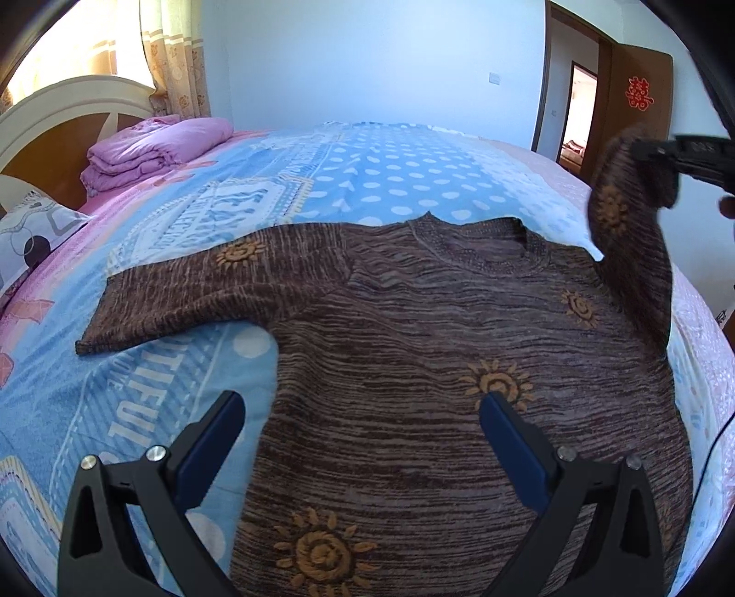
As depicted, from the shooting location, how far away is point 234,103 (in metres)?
1.44

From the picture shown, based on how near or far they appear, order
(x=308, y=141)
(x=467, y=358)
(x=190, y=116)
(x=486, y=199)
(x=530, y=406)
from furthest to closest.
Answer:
(x=190, y=116), (x=308, y=141), (x=486, y=199), (x=467, y=358), (x=530, y=406)

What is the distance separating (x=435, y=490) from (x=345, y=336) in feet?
0.36

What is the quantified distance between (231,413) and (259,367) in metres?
0.08

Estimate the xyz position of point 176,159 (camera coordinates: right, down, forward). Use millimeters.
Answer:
(-526, -440, 593)

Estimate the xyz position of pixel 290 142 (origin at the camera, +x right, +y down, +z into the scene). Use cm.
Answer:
(-19.9, -49.5, 69.2)

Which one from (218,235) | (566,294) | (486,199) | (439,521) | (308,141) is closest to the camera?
(439,521)

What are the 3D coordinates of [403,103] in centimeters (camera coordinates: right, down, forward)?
(29.8, -138.0, 145.8)

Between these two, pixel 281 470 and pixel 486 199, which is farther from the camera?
pixel 486 199

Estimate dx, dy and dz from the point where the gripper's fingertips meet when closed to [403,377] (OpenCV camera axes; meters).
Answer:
(0.027, 0.004, 0.031)

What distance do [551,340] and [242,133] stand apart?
1.33 m

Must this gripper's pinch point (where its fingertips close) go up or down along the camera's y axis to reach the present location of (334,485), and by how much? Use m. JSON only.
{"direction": "down", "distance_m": 0.049}

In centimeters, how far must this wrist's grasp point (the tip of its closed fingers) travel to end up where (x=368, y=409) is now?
2.6

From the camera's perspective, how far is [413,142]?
0.70m

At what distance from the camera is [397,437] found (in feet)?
0.44

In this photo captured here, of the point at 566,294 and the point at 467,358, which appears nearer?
the point at 467,358

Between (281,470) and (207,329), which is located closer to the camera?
(281,470)

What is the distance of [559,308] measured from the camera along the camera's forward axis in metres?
0.20

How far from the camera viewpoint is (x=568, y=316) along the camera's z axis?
0.19 meters

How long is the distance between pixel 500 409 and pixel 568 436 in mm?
95

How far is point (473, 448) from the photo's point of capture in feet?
0.41

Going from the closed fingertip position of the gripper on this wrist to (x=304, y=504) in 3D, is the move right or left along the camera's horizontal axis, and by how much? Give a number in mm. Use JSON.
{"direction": "left", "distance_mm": 25}

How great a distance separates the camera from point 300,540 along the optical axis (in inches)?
3.73

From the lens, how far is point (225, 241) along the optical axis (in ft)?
0.91

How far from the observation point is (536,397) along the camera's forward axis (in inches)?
5.65

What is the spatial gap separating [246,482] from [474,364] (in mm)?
153

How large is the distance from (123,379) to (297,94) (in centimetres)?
199.0
